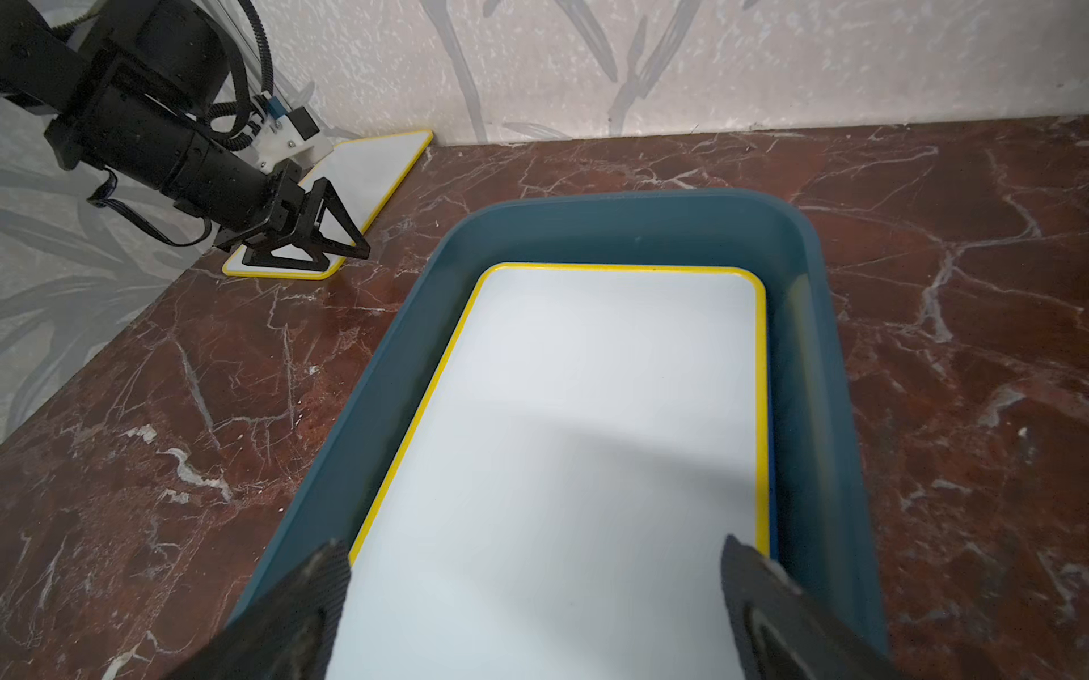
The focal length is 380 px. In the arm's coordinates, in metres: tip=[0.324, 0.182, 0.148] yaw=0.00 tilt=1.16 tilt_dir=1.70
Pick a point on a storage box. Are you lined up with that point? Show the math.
Storage box: pixel (619, 230)
Going straight down, the gripper lands at: (598, 615)
Gap right in the image: about 0.042 m
Gap up in the image: about 0.226 m
Image right, in the arm's axes = (cos(yaw), sin(yaw)) = (cos(0.00), sin(0.00)) = (1.000, 0.000)
Image up, in the arm's axes = (-sin(yaw), cos(yaw)) = (0.000, 1.000)
Move = gap right * image right + gap up * image up = 0.042 * (1.000, 0.000) + 0.226 * (0.000, 1.000) = (0.042, 0.226) m
Target = tip + move = (0.324, 0.182) + (0.042, 0.226) = (0.366, 0.408) m
Distance to move = sqrt(0.042^2 + 0.226^2) = 0.230 m
Lined up (within 0.02 m)? 0.230 >= 0.02, so no
